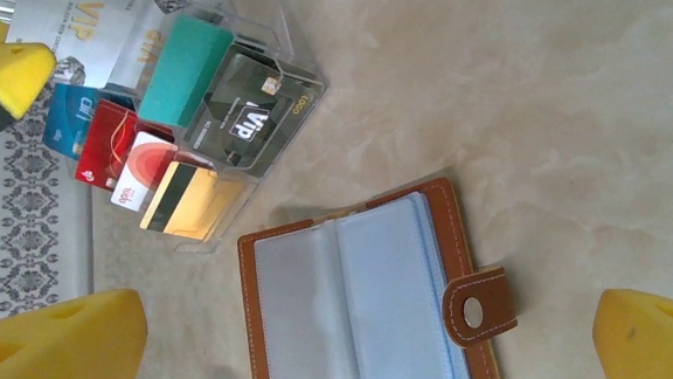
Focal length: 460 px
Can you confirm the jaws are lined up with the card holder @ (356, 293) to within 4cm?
no
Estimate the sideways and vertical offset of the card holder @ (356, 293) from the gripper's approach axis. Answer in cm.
0.6cm to the left, then 9.8cm down
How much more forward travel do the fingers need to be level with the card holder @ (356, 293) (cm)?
10.7cm
